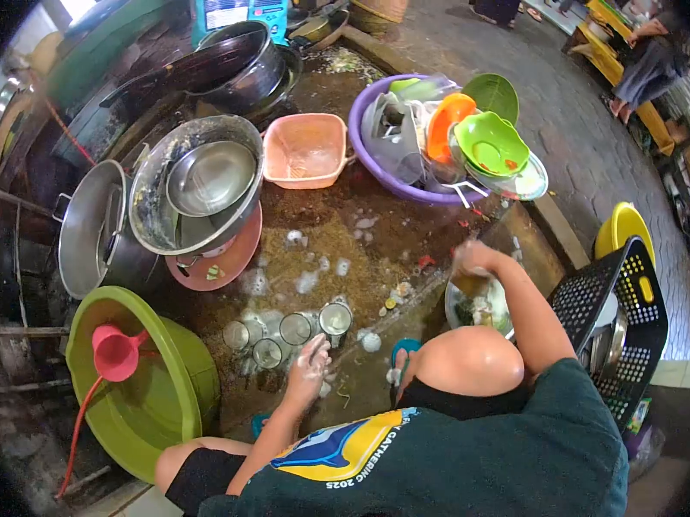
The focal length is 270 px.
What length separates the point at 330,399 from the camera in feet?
1.993

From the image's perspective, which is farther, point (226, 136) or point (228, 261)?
point (228, 261)

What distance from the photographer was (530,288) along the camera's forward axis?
1.082 ft

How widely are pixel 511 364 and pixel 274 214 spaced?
2.221 feet

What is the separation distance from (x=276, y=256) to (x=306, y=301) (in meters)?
0.149

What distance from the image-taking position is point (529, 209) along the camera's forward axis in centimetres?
68.2

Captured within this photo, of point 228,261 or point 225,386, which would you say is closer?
point 225,386

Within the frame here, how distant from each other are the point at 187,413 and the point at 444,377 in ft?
1.484

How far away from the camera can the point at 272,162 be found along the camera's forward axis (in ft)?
2.224

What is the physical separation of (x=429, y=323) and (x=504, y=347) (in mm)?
374

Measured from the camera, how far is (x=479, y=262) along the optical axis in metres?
0.426

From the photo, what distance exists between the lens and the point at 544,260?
0.665 m

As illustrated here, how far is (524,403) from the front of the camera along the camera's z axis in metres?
0.218

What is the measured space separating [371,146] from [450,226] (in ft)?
1.047

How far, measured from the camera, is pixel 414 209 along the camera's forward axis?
0.724 m

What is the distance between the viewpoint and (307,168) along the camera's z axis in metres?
0.745

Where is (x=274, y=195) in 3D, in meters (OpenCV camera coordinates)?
(-0.206, -0.184, 0.743)

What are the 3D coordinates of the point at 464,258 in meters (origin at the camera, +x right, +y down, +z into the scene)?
(0.221, -0.001, 0.455)

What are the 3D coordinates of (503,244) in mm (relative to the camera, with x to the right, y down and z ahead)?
(468, -42, 686)

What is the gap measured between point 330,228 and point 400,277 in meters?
0.232
